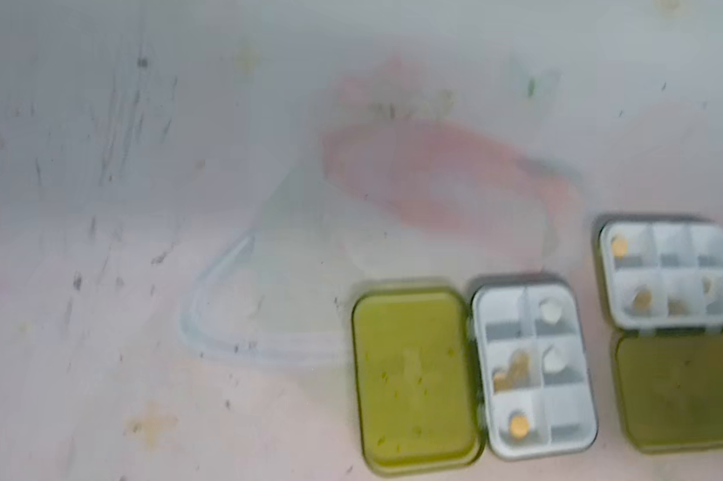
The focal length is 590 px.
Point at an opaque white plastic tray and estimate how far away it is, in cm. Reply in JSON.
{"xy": [535, 370], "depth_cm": 34.0}
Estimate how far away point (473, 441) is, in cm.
33.2
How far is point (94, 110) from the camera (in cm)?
34.0
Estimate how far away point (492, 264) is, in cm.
36.5
